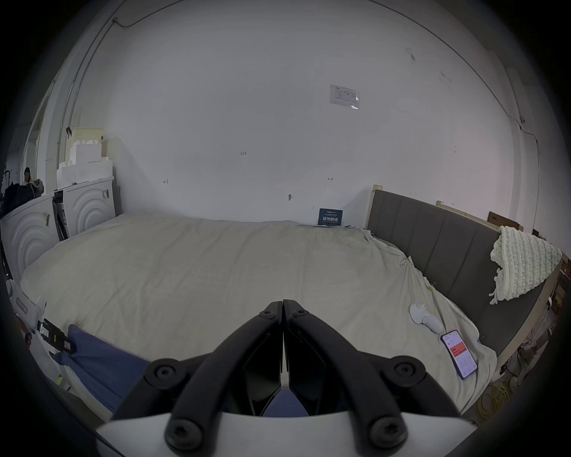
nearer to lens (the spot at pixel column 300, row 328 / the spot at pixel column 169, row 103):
The spot at pixel column 300, row 328.
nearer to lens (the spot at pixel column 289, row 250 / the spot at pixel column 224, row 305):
The spot at pixel column 224, row 305.
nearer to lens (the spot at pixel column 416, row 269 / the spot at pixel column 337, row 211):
The spot at pixel column 416, row 269.
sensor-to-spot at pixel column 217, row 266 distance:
0.572 metres.
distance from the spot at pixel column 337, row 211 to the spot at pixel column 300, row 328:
1.194 metres.
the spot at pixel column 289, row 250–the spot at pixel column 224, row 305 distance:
0.394 metres.
